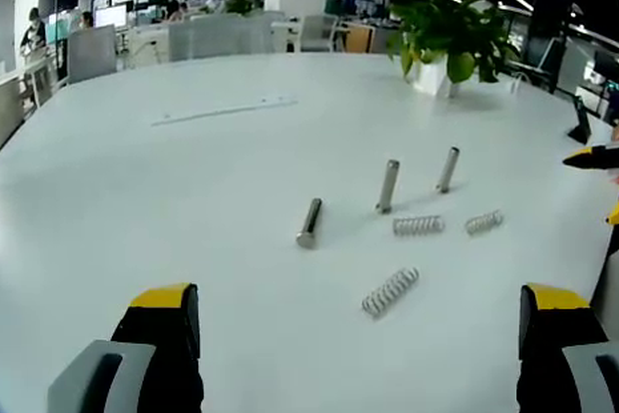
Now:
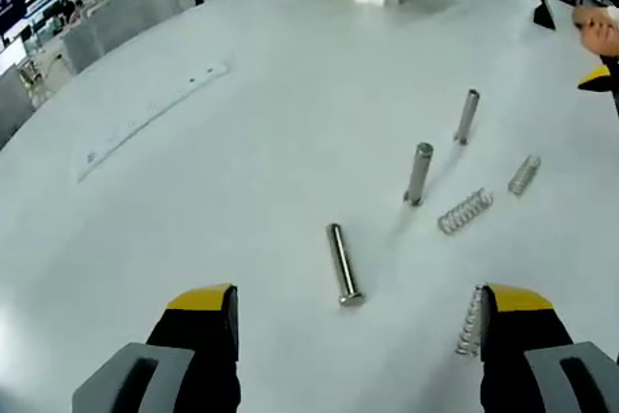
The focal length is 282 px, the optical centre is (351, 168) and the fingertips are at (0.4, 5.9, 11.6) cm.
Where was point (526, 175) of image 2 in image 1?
[484, 223]
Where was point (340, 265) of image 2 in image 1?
[310, 220]
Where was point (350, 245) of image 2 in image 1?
[322, 213]
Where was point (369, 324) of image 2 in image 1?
[312, 262]
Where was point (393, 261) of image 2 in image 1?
[349, 237]
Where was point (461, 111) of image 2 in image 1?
[444, 164]
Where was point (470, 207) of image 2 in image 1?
[423, 223]
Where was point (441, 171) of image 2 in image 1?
[414, 201]
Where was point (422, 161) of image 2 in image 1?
[391, 172]
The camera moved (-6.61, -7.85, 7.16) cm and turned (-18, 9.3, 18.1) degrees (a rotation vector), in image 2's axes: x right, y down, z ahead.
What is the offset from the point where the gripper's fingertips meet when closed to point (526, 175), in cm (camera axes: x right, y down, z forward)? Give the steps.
In image 1: (484, 223)
Lens distortion: too large to triangulate
Depth: about 22.4 cm
Right of the camera: about 16.1 cm
Down from the camera: about 0.7 cm
From the fingertips = (right, down, depth) - fingertips = (16.1, 0.7, 22.4) - (0.4, 5.9, 11.6) = (15.7, -5.2, 10.8) cm
Between the fingers? no
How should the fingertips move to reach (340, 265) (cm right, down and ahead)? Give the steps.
In image 1: (310, 220)
Lens distortion: small
With the camera's turn undone = (310, 220) rotated by (18, -9.3, -18.1) degrees = (268, 150)
Disparity in y = 150 - 265 = -115 px
Pixels from centre = 150 - 168 = -18 px
Depth = (focal length * move down - pixels from centre * move ahead) / disparity = (282 * (-7.85) - (-18) * 7.16) / (-115) = (-2213.7 - (-128.88)) / (-115) = -2084.82 / (-115) = 18.1 cm
Right of the camera: about -0.7 cm
Down from the camera: about 6.5 cm
From the fingertips = (right, down, depth) - fingertips = (-0.7, 6.5, 18.1) - (0.4, 5.9, 11.6) = (-1.1, 0.6, 6.5) cm
Between the fingers? no
